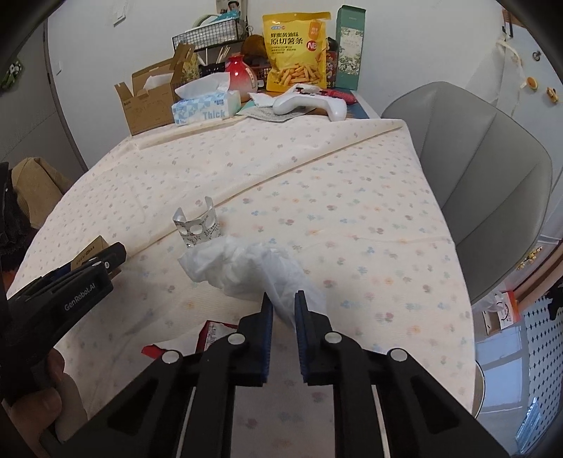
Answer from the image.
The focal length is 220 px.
Question: From this vantage point, how far off is the tissue seen at 246,270? Round it. Use a full sentence.
Answer: From the lens, the tissue seen at 246,270 is about 13 cm away.

Question: Tell me how far into the scene the blister pack seen at 197,227 sits, measured from the camera. Round it. Use a full sentence.
Answer: The image puts the blister pack seen at 197,227 at a depth of 17 cm.

Question: How far does the camera sit from the cloth seen at 317,183? Round it. Use a full sentence.
Answer: From where the picture was taken, the cloth seen at 317,183 is about 25 cm away.

Question: What's the distance to point 137,132 from the camera position? Round it. Use a full sentence.
Answer: The distance from the camera to point 137,132 is 44 cm.

Question: Distance from camera: which is greater, point 275,200 or point 343,70? Use a full sentence.
Answer: Of point 275,200 and point 343,70, the one farther from the camera is point 343,70.

Question: Is it point 311,129 or point 454,336 that's farther from the camera? Use a full sentence.
Answer: In terms of distance to the camera, between point 311,129 and point 454,336 the larger belongs to point 311,129.

Question: Please compute the straight-line distance between the cloth seen at 317,183 and the blister pack seen at 197,227. Round it. Use a full sentence.
Answer: Measured in 3D, the distance from the cloth seen at 317,183 to the blister pack seen at 197,227 is 15 cm.

Question: Range to point 338,225? Round it. Use a full sentence.
Answer: The z-distance from the camera to point 338,225 is 20 cm.

